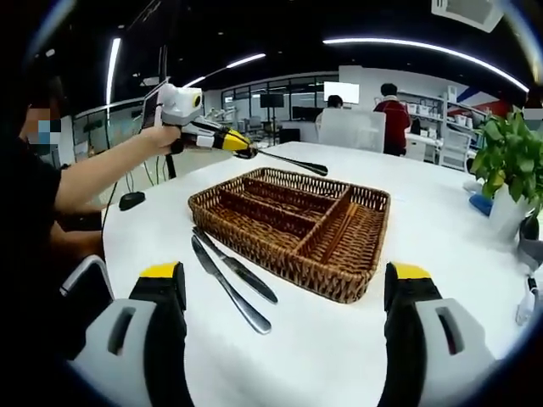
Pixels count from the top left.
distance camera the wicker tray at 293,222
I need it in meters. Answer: 0.295 m.
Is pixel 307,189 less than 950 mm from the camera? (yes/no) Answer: Yes.
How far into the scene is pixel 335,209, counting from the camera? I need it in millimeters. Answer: 314 mm.
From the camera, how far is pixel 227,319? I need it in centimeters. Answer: 16.1 cm.
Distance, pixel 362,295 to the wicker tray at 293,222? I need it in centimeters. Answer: 16.2 cm.
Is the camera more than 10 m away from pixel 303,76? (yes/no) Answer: No.
